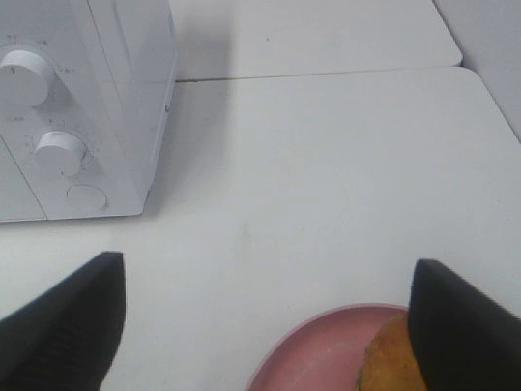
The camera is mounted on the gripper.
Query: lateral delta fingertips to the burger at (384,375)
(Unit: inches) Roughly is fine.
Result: 3in to the right, more or less.
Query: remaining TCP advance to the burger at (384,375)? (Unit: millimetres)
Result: It's 118mm.
